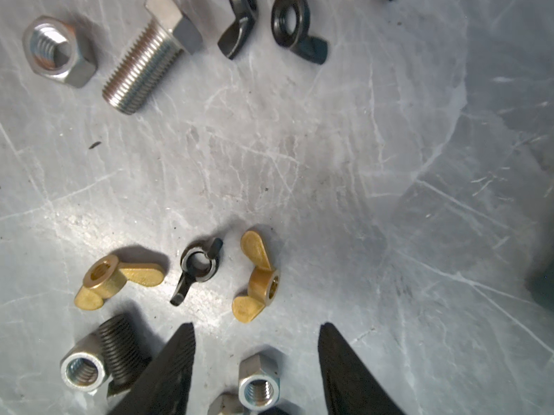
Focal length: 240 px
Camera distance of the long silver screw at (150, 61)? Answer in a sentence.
The estimated depth of the long silver screw at (150, 61) from the camera is 9.7 centimeters.

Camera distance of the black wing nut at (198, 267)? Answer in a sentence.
The estimated depth of the black wing nut at (198, 267) from the camera is 13.2 centimeters.

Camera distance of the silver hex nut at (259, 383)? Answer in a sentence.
The estimated depth of the silver hex nut at (259, 383) from the camera is 14.1 centimeters.

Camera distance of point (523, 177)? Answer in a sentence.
The estimated depth of point (523, 177) from the camera is 14.7 centimeters.

